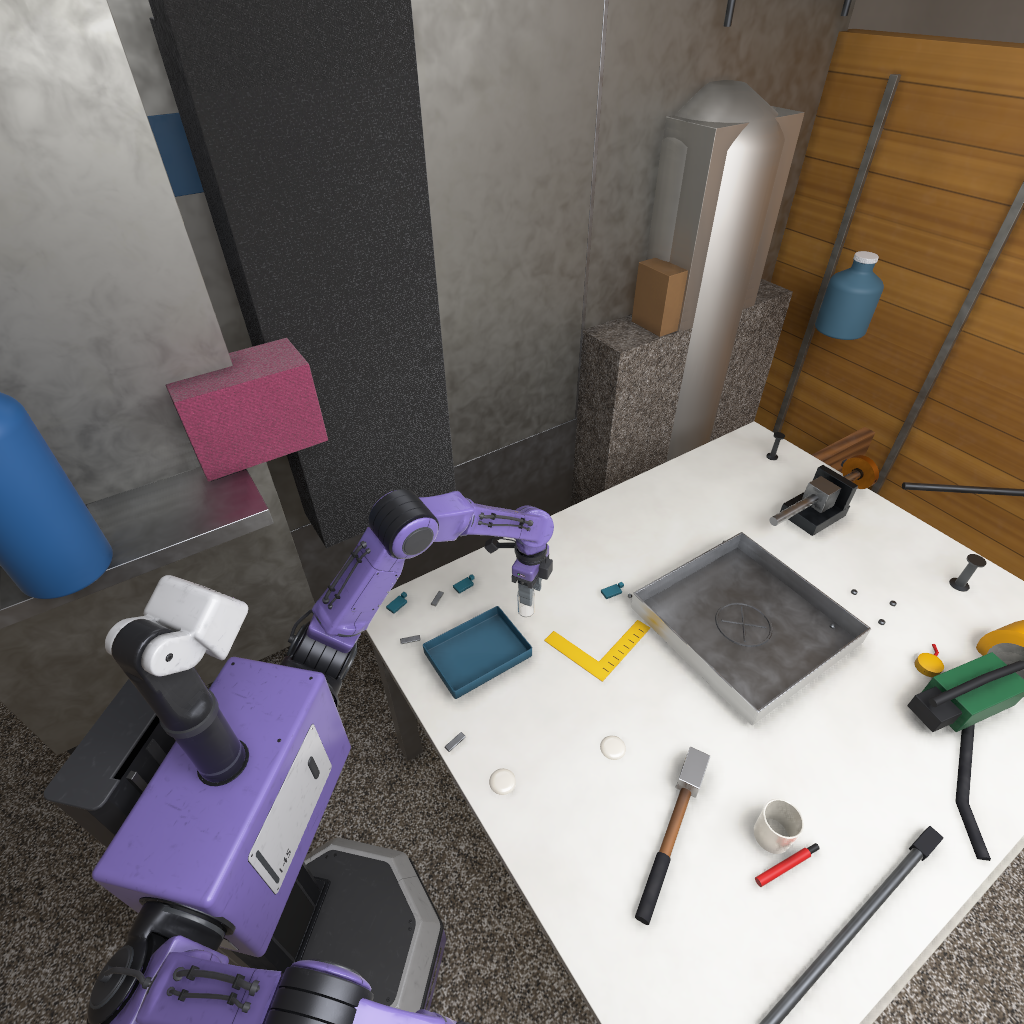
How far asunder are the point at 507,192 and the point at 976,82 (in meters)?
1.547

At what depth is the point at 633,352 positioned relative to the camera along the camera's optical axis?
229.2 centimetres

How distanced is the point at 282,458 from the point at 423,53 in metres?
1.177

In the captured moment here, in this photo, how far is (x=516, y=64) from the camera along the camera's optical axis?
5.567ft

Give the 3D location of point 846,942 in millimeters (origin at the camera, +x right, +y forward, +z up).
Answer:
(575, 1074, -740)

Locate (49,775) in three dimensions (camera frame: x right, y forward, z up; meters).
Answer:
(-1.547, 2.091, -0.882)

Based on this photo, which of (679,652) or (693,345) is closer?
(679,652)

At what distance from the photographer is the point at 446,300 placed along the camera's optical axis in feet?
6.526

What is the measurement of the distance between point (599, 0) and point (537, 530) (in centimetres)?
153.7

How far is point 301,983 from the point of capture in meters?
0.596

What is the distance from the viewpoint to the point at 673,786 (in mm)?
1294

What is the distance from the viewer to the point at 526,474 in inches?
105.51

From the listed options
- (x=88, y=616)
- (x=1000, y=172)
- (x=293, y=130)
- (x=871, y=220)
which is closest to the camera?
(x=293, y=130)

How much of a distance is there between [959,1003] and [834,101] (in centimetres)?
292.2

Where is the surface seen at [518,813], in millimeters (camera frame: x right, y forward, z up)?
(13, 1257, -607)

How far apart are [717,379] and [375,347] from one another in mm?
1579

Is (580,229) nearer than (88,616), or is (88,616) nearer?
(88,616)

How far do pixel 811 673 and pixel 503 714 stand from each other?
27.82 inches

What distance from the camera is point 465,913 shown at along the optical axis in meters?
1.782

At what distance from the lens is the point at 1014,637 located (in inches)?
56.55

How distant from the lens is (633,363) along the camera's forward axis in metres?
2.326

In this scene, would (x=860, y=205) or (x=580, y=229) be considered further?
(x=860, y=205)

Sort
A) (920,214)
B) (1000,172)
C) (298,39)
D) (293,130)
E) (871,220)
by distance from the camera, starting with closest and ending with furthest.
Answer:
(298,39) → (293,130) → (1000,172) → (920,214) → (871,220)
